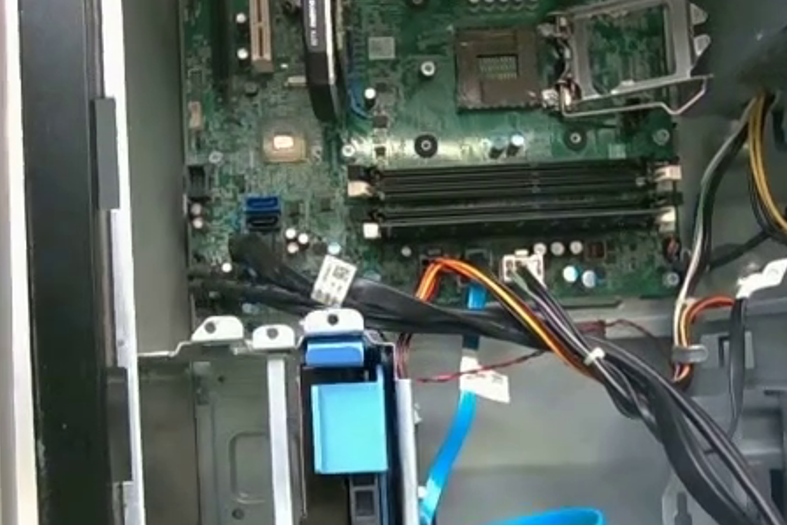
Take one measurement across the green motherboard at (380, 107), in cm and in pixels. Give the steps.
Physical span: about 23.2 cm
Endpoints: (185, 107), (654, 107)
Apparent span = 654 - 185 = 469 px
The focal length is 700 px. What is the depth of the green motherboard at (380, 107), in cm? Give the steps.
Depth = focal length * physical span / apparent span = 700 * 23.2 / 469 = 34.6 cm
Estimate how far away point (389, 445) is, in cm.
21.4
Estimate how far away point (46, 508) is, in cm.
18.9
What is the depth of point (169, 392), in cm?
32.1
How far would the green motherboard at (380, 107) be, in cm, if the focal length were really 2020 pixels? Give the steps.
Depth = focal length * physical span / apparent span = 2020 * 23.2 / 469 = 99.9 cm
